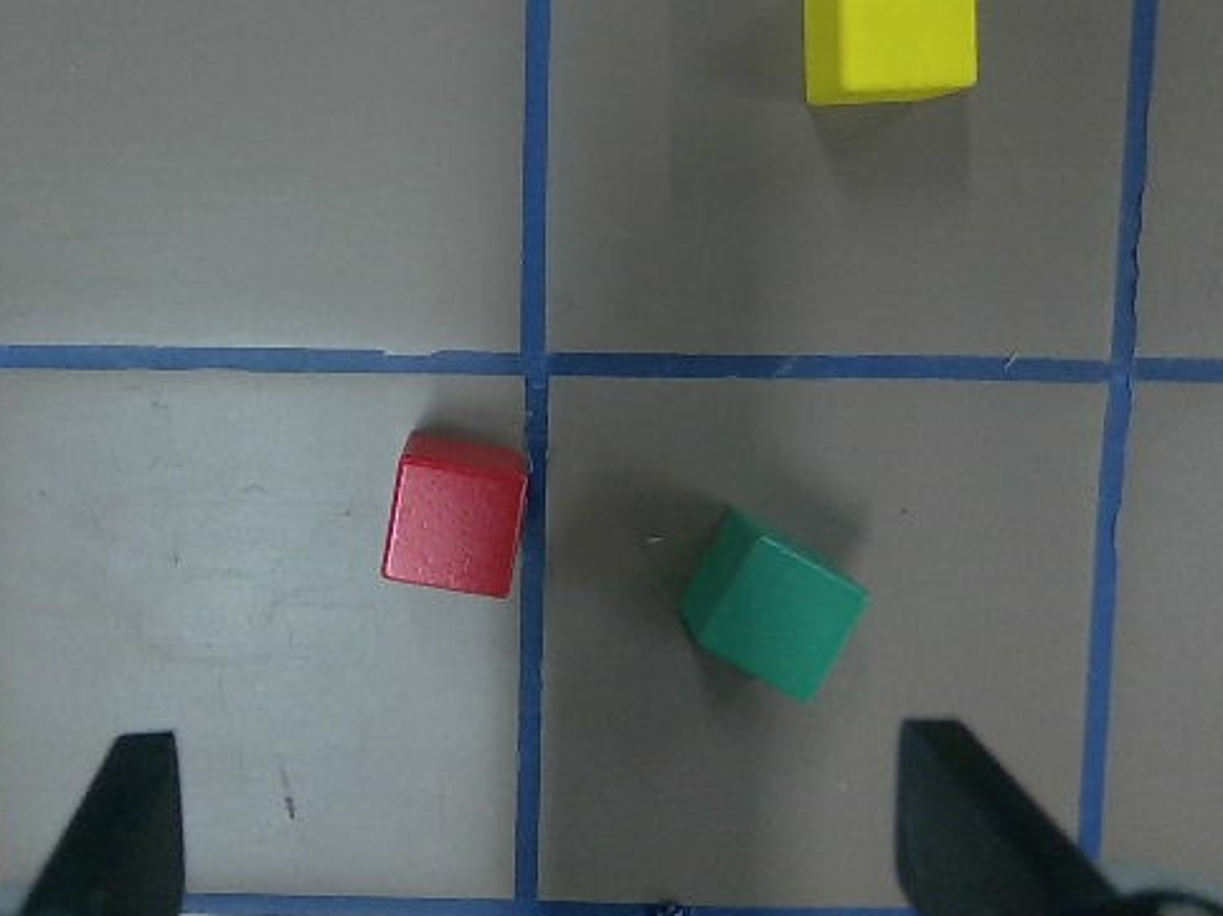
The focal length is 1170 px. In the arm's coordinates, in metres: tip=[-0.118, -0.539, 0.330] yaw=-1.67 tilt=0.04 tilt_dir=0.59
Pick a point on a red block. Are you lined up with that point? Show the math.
Red block: pixel (463, 490)
Spot straight below the gripper: (490, 408)
Offset right in the picture ~ -0.012 m
Offset up in the picture ~ -0.024 m
Picture right, in the arm's axes = (cos(yaw), sin(yaw)) = (cos(-1.67), sin(-1.67)) = (-0.099, -0.995)
Picture up, in the arm's axes = (-sin(yaw), cos(yaw)) = (0.995, -0.099)
Move = offset right * picture right + offset up * picture up = -0.012 * (-0.099, -0.995) + (-0.024) * (0.995, -0.099) = (-0.023, 0.014) m
Goal = tip + move = (-0.118, -0.539) + (-0.023, 0.014) = (-0.141, -0.525) m
Length of the move = sqrt((-0.023)**2 + 0.014**2) = 0.027 m
Lined up (within 0.02 m)? 0.027 >= 0.02, so no
